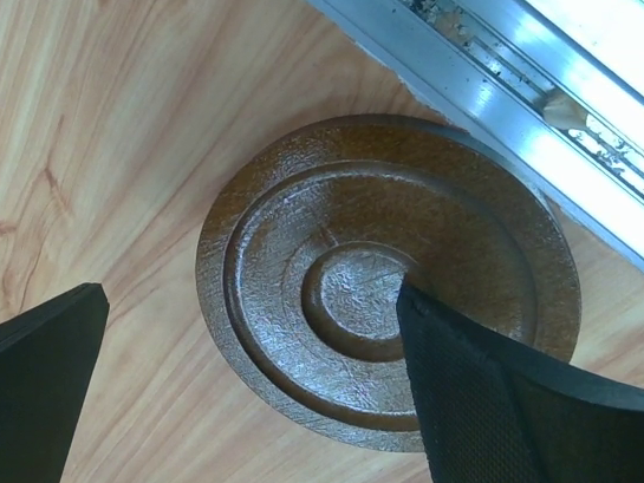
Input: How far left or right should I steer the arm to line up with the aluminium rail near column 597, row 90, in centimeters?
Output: 8.7 cm right
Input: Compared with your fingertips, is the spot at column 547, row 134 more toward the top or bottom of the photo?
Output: top
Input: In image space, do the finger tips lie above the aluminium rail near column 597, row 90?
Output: no
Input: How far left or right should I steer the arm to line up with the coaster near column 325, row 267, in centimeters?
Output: 2.3 cm right
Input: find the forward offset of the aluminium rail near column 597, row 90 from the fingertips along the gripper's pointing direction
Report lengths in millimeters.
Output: 24 mm
